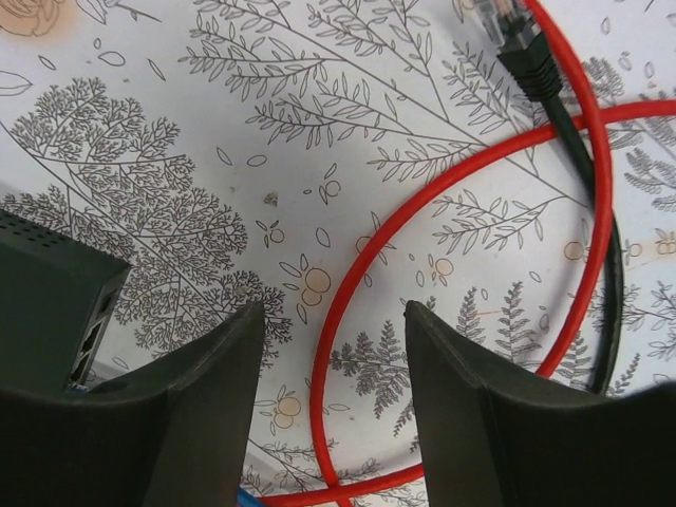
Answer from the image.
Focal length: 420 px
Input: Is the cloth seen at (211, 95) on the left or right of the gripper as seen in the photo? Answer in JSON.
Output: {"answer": "left"}
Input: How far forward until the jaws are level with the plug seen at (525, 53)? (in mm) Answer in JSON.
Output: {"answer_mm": 53}
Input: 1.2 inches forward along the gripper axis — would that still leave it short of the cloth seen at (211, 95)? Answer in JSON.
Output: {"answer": true}
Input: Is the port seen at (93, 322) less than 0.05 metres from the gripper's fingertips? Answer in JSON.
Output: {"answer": false}
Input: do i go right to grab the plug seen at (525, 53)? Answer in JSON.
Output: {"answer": true}
